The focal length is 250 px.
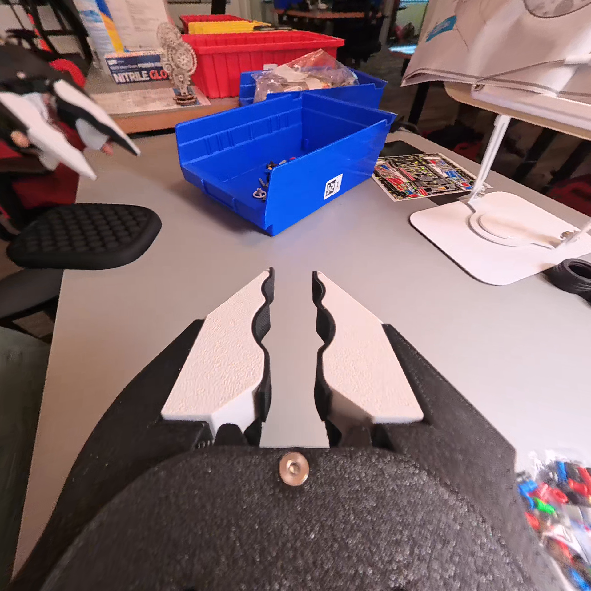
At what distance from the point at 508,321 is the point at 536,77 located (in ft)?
0.799

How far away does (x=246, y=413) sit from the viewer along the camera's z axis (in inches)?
2.74

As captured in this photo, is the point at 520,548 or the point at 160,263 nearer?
the point at 520,548

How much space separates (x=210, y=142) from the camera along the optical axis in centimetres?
40.4

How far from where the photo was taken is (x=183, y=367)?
2.97 inches

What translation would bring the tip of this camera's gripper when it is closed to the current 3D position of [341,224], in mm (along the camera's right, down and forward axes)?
(72, -96, 233)

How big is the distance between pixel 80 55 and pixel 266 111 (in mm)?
5096

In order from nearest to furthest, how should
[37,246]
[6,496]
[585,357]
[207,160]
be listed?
[6,496] → [585,357] → [37,246] → [207,160]

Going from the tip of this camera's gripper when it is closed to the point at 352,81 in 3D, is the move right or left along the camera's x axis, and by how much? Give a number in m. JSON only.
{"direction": "right", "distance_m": 0.129}

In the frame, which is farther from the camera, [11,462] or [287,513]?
[11,462]

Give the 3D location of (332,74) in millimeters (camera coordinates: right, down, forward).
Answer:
(87, -517, 579)

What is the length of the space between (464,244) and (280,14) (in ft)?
13.095

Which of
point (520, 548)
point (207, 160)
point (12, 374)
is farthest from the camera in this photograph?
point (207, 160)

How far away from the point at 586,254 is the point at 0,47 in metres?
0.761

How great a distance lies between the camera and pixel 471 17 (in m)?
0.277

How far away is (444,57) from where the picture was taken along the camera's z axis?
30.2 centimetres

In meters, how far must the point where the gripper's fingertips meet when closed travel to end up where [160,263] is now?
0.252

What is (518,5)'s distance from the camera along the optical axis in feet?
0.805

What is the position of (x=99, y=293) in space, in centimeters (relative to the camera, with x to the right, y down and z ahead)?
(-23.3, -0.2, 29.4)

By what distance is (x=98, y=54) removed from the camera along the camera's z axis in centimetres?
80.4

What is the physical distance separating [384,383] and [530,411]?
24.0 cm

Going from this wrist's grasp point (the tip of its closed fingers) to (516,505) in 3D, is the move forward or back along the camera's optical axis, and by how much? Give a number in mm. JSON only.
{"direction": "back", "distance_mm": 105}

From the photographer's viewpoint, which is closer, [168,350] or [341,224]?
[168,350]

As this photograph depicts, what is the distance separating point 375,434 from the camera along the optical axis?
6.3cm

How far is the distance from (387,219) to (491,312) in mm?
194

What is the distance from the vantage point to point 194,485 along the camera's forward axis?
4.7cm

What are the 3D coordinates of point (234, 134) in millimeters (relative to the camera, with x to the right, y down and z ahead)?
(-106, -279, 430)
